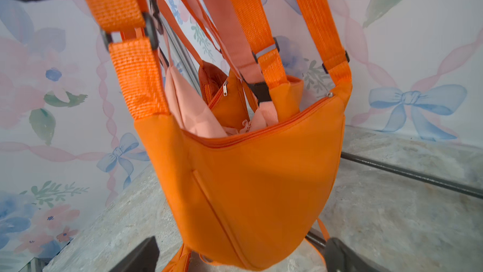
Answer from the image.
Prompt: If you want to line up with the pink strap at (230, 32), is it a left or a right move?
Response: Left

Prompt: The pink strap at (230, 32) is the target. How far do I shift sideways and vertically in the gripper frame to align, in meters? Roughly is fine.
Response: 0.02 m left, 0.11 m up

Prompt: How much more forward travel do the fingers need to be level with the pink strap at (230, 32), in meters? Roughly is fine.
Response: Approx. 0.23 m

